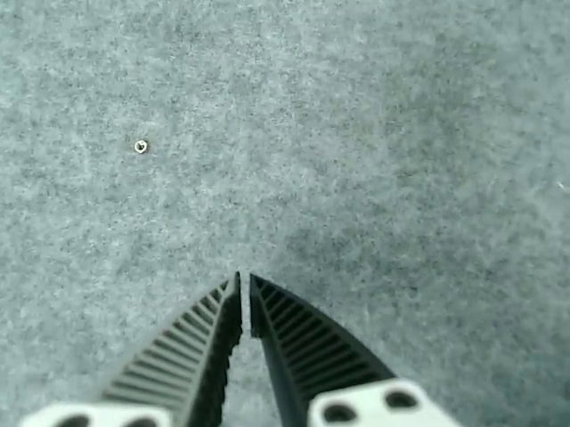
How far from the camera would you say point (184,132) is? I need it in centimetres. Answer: 17.6 centimetres
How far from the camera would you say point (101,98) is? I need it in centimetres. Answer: 17.8 centimetres
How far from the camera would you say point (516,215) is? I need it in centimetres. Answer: 16.8 centimetres
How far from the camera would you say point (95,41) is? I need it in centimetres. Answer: 18.2 centimetres
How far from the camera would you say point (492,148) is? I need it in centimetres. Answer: 17.2 centimetres
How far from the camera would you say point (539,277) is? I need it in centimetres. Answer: 16.4 centimetres
